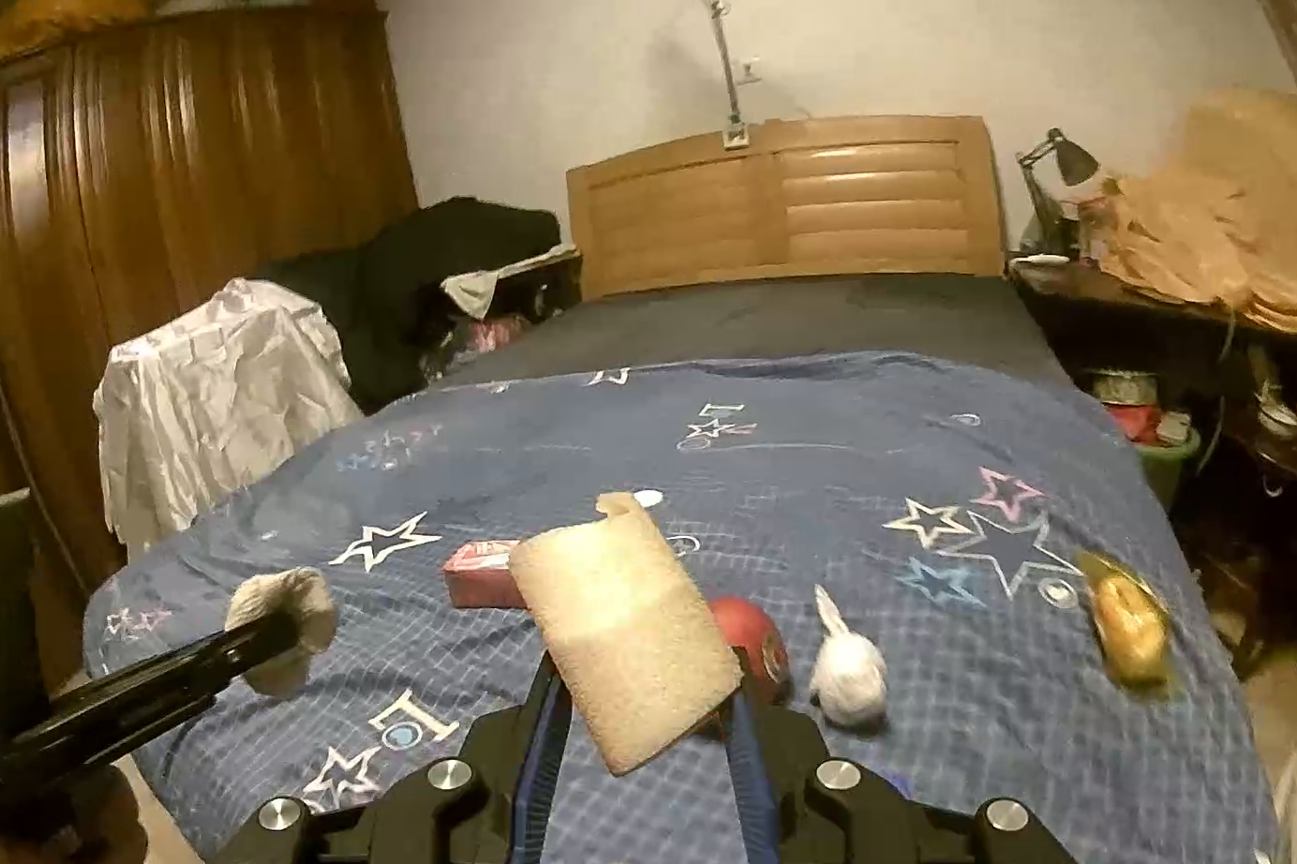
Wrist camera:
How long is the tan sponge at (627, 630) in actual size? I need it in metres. 0.047 m end to end.
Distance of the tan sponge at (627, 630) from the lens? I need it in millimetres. Estimated at 107 mm.
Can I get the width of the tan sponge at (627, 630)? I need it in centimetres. roughly 3.1 cm
